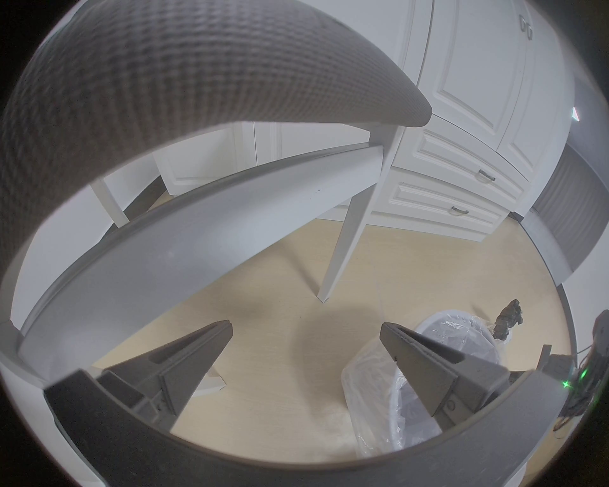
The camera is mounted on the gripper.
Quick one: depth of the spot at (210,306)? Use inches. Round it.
15 inches
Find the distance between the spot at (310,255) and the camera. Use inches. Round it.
21 inches
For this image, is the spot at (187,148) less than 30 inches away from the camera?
yes
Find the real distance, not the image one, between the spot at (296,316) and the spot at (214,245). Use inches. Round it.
15 inches
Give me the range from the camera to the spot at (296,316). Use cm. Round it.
39 centimetres
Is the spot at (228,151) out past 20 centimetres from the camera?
yes
